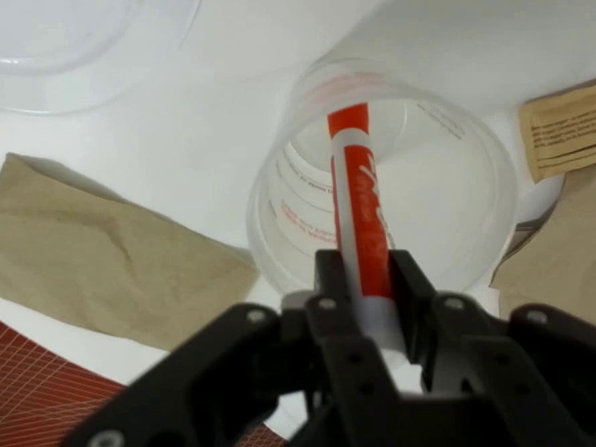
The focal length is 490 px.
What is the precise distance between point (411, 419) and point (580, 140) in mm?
244

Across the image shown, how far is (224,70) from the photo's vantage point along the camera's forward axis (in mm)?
246

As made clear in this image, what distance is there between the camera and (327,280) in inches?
5.66

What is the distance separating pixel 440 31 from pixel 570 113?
0.276 ft

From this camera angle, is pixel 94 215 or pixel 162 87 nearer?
pixel 162 87

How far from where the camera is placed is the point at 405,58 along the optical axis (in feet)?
0.813

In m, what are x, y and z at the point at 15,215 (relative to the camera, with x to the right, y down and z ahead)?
(-0.161, -0.004, 0.272)

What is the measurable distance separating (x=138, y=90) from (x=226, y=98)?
1.77 inches

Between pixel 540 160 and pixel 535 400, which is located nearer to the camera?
pixel 535 400

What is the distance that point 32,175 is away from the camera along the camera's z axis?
26.3cm

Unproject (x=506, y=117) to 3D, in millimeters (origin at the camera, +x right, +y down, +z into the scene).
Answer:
(109, -56, 267)

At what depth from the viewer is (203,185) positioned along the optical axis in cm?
27.9

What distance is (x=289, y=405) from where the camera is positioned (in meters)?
0.359

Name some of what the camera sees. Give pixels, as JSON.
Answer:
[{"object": "red marker", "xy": [365, 201]}, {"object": "cup", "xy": [447, 201]}]

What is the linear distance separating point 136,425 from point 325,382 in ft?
0.114

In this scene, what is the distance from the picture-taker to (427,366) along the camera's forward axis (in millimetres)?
133

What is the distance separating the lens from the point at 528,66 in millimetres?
253

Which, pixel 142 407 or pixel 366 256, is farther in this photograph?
pixel 366 256
